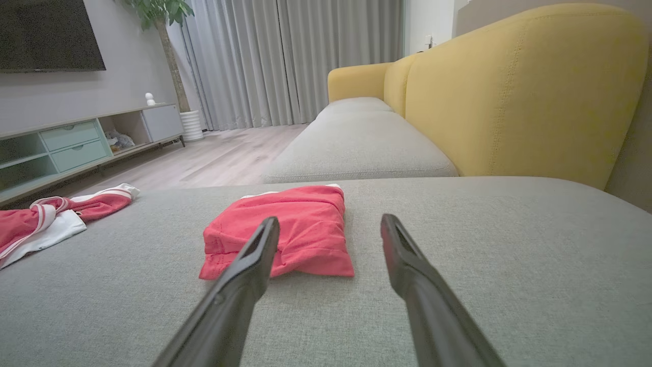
What's the additional depth of the point at [220, 31] compared with the point at [173, 207]?

2.959m

i need the depth for the point at [74, 135]

1.810m

What's the z-distance of the point at [111, 165] from the camera?

2.493m

Is the point at [287, 240] located more distant from the camera compared to the point at [239, 304]? (yes/no)

yes

Checking: how far is the point at [488, 297] from my camera right now?

0.221m

The point at [111, 165] from the point at [173, 207], distance?

2.825m

